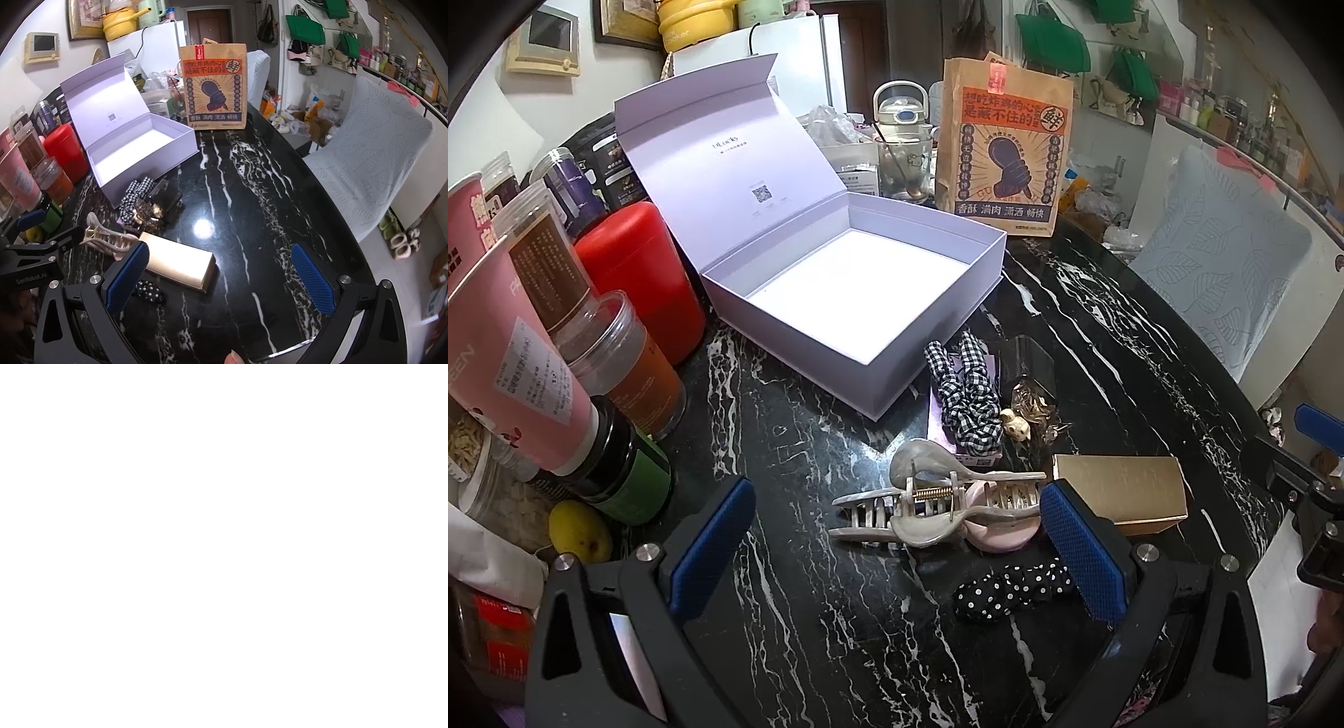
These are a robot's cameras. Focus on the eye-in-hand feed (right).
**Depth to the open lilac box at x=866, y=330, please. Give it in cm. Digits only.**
30.6

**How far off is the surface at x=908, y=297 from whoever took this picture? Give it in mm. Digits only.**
332

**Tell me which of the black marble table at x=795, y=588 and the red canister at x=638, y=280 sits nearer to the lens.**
black marble table

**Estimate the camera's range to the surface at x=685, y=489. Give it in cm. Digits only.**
21.5

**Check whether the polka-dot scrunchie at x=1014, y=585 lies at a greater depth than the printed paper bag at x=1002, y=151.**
No

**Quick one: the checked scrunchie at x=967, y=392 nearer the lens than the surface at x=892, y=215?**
Yes

